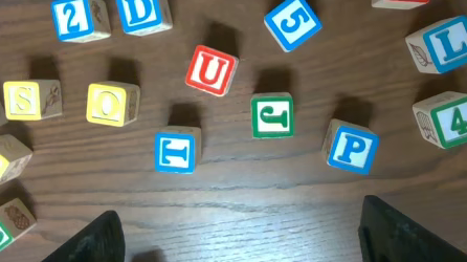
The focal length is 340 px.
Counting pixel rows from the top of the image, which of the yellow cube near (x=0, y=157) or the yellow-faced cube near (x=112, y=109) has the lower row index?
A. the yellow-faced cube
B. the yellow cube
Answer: A. the yellow-faced cube
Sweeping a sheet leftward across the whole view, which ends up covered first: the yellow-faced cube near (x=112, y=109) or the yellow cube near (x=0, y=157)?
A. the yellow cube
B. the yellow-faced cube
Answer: B. the yellow-faced cube
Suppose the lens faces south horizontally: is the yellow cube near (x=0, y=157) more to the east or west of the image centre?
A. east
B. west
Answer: A. east
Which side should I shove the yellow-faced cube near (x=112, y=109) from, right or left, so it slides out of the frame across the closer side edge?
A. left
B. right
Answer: B. right
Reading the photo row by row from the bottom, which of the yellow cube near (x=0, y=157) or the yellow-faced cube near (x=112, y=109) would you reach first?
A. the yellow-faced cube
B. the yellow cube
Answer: B. the yellow cube
